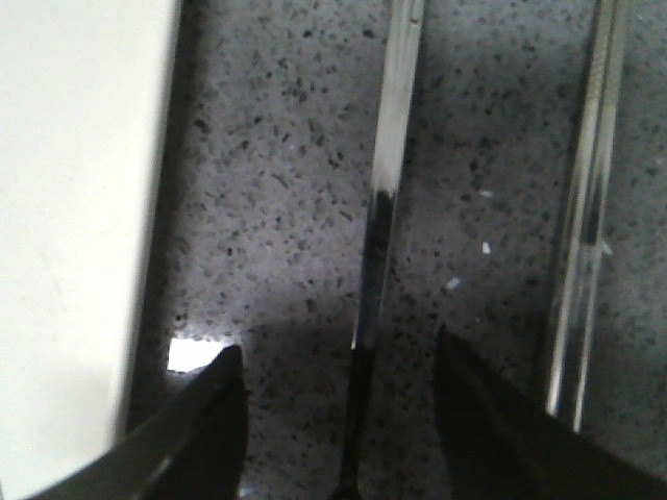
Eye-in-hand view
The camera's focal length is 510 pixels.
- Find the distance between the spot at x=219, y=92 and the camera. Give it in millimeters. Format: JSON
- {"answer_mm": 133}
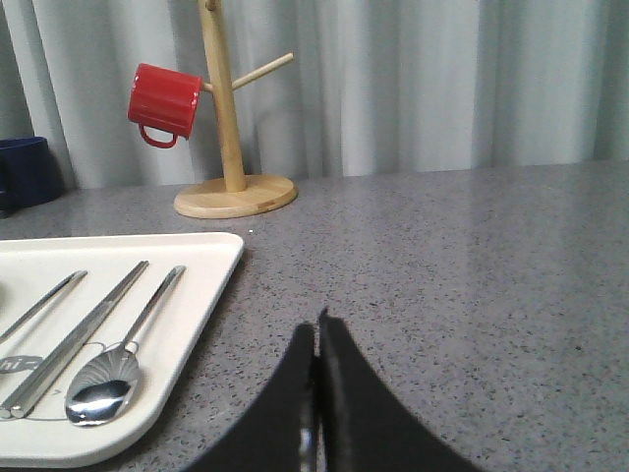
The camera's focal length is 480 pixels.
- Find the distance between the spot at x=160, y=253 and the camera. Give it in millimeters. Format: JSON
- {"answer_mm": 450}
